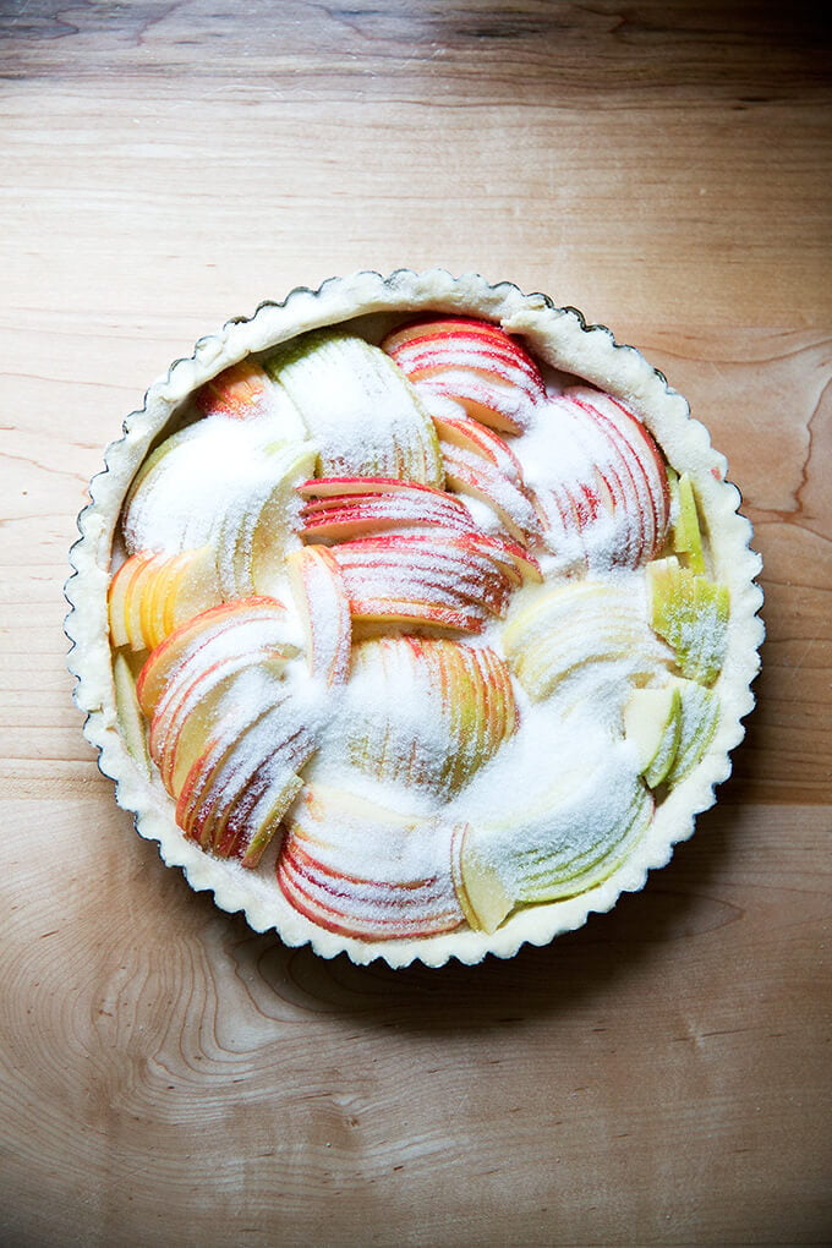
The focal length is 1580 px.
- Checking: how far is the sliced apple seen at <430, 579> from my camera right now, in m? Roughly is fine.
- I'd say 0.56 m.
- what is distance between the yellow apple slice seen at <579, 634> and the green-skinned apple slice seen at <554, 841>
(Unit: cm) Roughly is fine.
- Approximately 8 cm.
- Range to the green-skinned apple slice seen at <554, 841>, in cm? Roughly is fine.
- It's 57 cm away.
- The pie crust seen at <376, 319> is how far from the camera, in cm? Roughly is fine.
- 59 cm or so.
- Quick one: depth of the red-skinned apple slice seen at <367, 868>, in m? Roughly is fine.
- The camera is 0.56 m from the red-skinned apple slice seen at <367, 868>.
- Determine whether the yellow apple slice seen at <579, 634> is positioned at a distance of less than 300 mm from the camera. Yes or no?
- no
